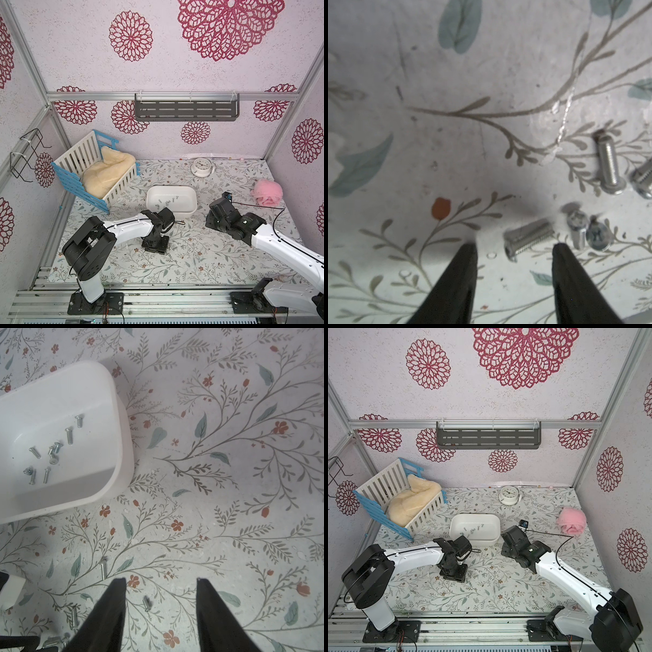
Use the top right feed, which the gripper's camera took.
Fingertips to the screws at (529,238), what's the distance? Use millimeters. 9
